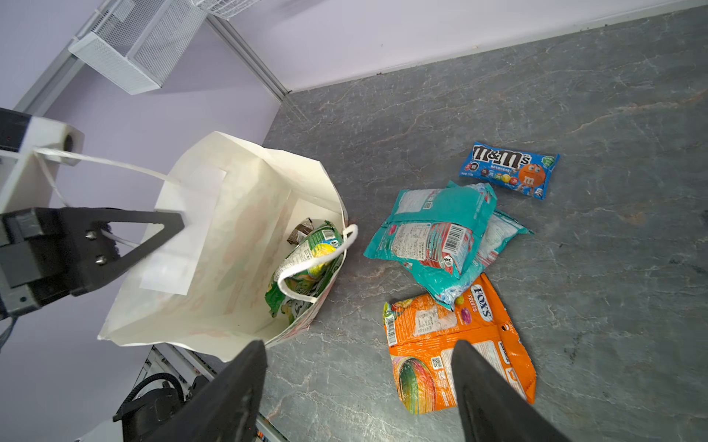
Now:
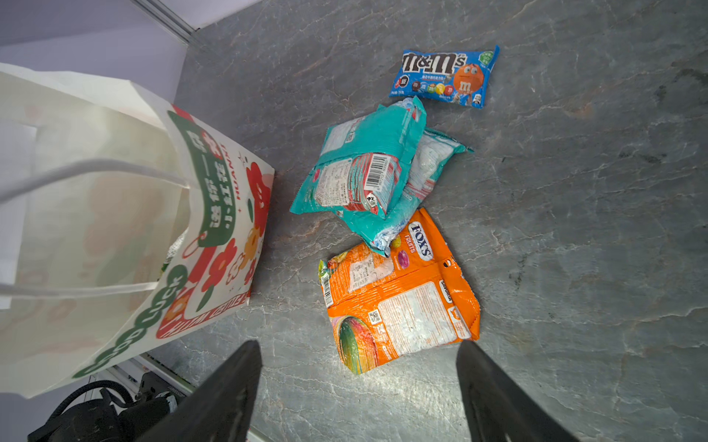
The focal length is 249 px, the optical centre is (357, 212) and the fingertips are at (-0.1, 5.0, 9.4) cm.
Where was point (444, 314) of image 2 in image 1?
[502, 372]
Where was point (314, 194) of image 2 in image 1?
[391, 245]
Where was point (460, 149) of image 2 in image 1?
[523, 231]
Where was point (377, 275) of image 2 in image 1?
[441, 326]
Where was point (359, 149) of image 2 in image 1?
[438, 217]
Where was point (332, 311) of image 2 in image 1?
[395, 350]
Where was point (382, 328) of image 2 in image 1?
[443, 374]
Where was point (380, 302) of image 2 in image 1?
[443, 351]
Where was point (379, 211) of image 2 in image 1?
[454, 272]
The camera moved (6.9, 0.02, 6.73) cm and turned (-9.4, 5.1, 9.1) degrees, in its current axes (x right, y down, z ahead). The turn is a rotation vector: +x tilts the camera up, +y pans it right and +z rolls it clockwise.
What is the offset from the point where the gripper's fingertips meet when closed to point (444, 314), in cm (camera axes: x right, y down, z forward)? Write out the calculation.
Same point in image 1: (502, 372)
Lens distortion: small
Without the rotation = (502, 372) rotated by (9.4, -5.1, -9.1) degrees = (482, 294)
Disparity in x = 482 - 444 = 38 px
Pixels from centre = 482 - 357 = 125 px
Depth = (focal length × move right - pixels from centre × move ahead) / disparity = (249 × 6.9 - 125 × 6.73) / 38 = (1718.1 - 841.25) / 38 = 876.85 / 38 = 23.1 cm
Right of the camera ≈ 8.0 cm
Down from the camera ≈ 8.8 cm
Offset = (right, down, depth) - fingertips = (8.0, 8.8, 23.1) - (-0.1, 5.0, 9.4) = (8.1, 3.8, 13.7) cm
Between the fingers? no
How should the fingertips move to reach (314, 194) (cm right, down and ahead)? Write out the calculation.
Same point in image 1: (391, 245)
Lens distortion: small
Without the rotation = (391, 245) rotated by (9.4, -5.1, -9.1) degrees = (370, 200)
Disparity in x = 370 - 314 = 56 px
Pixels from centre = 370 - 357 = 13 px
Depth = (focal length × move right - pixels from centre × move ahead) / disparity = (249 × 6.9 - 13 × 6.73) / 56 = (1718.1 - 87.49) / 56 = 1630.61 / 56 = 29.1 cm
Right of the camera = (x - centre x) × depth / focal length = (314 - 357) × 29.1 / 249 = -5.0 cm
Down from the camera = (y - centre y) × depth / focal length = (194 - 212) × 29.1 / 249 = -2.1 cm
Offset = (right, down, depth) - fingertips = (-5.0, -2.1, 29.1) - (-0.1, 5.0, 9.4) = (-4.9, -7.1, 19.7) cm
Between the fingers? no
